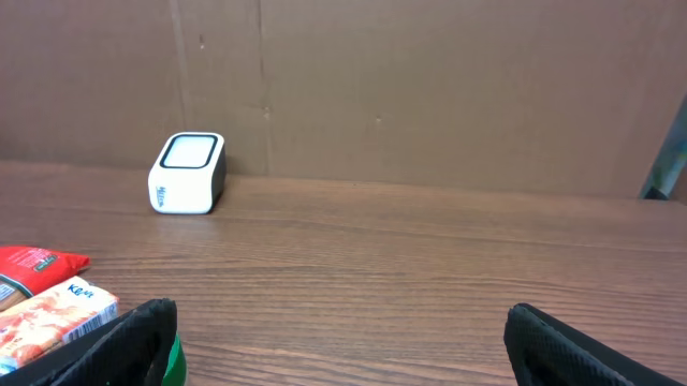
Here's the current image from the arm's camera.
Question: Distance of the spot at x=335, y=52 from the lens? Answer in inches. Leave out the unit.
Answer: 21.2

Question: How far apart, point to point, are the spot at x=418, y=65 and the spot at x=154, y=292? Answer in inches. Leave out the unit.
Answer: 18.4

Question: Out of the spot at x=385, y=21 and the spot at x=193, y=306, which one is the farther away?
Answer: spot at x=385, y=21

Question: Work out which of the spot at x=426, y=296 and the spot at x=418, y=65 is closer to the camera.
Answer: spot at x=426, y=296

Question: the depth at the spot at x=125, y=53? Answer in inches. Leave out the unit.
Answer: 22.7

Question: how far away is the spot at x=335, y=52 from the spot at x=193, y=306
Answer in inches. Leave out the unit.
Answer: 16.1

